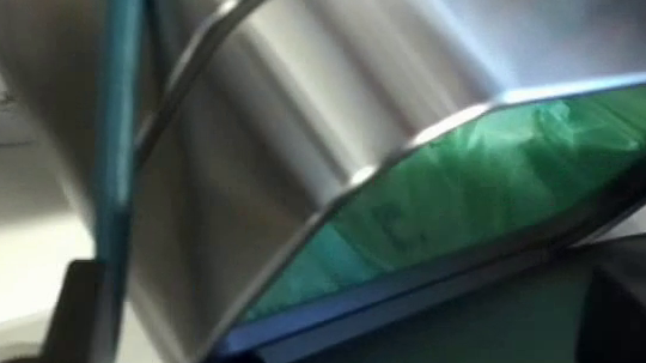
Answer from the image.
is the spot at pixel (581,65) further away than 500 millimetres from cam No.
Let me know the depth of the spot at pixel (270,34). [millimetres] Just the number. 191
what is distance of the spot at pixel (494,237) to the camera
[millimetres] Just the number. 351
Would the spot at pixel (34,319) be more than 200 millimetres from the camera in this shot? Yes.
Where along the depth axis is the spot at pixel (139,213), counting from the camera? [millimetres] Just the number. 217
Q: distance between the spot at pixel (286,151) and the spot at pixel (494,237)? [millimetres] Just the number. 183
